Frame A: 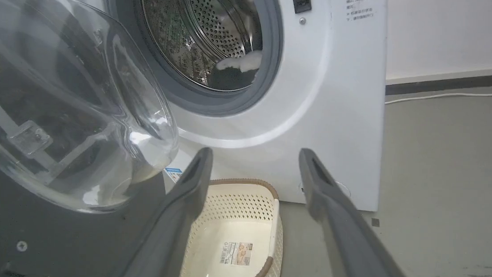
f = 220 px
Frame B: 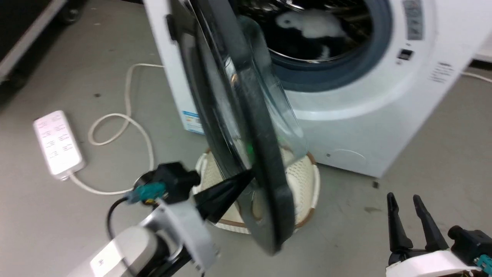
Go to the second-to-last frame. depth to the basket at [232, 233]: 24 inches
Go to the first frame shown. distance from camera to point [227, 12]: 28 inches
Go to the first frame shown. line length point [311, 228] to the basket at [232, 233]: 8 inches
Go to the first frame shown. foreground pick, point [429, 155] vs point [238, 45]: point [429, 155]
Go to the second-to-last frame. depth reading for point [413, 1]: 25 inches
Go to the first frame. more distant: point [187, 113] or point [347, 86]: point [187, 113]
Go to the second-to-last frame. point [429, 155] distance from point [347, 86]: 18 inches
